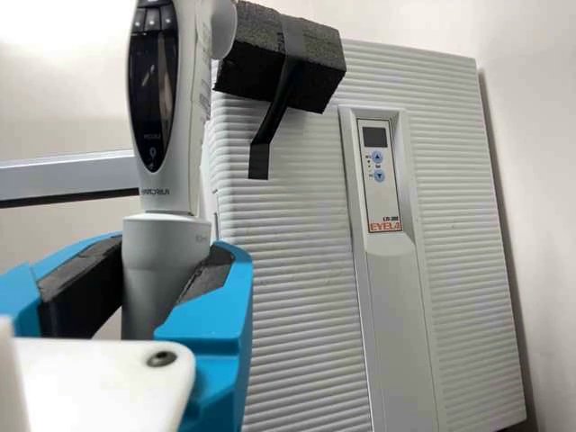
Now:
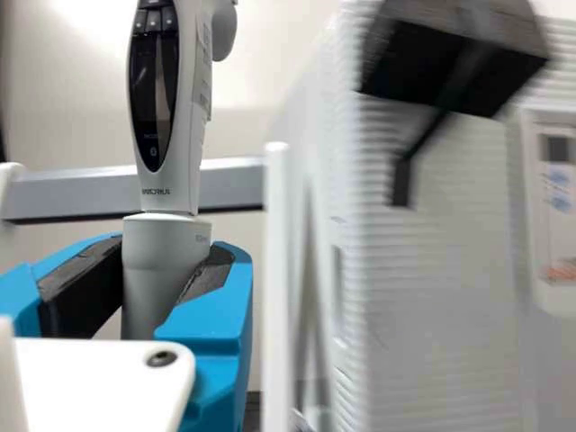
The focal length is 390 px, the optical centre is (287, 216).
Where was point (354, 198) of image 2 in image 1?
[222, 174]
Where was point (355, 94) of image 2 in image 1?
[218, 93]
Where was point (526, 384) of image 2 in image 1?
[359, 310]
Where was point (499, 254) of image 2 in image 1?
[334, 213]
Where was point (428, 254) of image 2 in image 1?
[282, 215]
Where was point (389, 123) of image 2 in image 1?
[245, 116]
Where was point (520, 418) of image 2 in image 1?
[355, 337]
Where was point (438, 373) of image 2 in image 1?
[292, 306]
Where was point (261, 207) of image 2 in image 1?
hidden
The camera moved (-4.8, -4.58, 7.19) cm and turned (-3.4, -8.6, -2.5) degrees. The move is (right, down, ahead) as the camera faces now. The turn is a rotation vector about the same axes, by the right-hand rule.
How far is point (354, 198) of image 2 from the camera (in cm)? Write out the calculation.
Match in image 1: (222, 174)
Lens distortion: small
With the camera's turn undone = (222, 174) rotated by (3.4, 8.6, 2.5) degrees = (283, 150)
Disparity in x = 283 - 354 = -71 px
Pixels from centre = 283 - 287 = -4 px
Depth = (focal length * move right - pixels from centre * move ahead) / disparity = (390 * (-4.8) - (-4) * 7.19) / (-71) = (-1872 - (-28.76)) / (-71) = -1843.24 / (-71) = 26.0 cm
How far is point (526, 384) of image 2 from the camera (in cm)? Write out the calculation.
Match in image 1: (359, 310)
Lens distortion: small
With the camera's turn undone = (359, 310) rotated by (3.4, 8.6, 2.5) degrees = (417, 293)
Disparity in x = 417 - 526 = -109 px
Pixels from centre = 417 - 287 = 130 px
Depth = (focal length * move right - pixels from centre * move ahead) / disparity = (390 * (-4.8) - 130 * 7.19) / (-109) = (-1872 - 934.7) / (-109) = -2806.7 / (-109) = 25.7 cm
